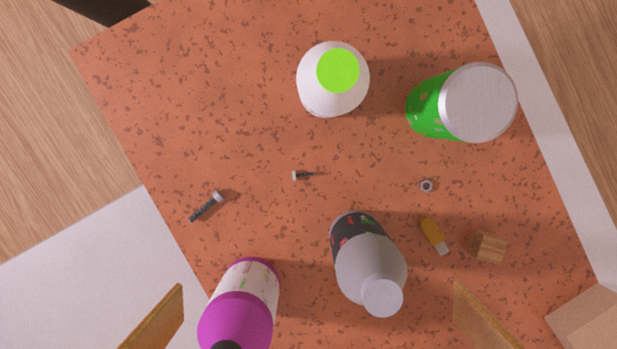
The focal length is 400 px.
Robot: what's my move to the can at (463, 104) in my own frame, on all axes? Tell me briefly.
About 0.120 metres to the right, 0.091 metres up and 0.176 metres forward.

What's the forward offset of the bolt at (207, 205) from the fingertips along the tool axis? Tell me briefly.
0.284 metres.

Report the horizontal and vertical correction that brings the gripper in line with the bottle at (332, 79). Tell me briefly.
0.011 metres to the right and 0.105 metres up to line up with the bottle at (332, 79).

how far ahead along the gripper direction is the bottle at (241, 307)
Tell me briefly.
Around 0.178 metres to go.

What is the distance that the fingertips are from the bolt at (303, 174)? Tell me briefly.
approx 0.290 metres

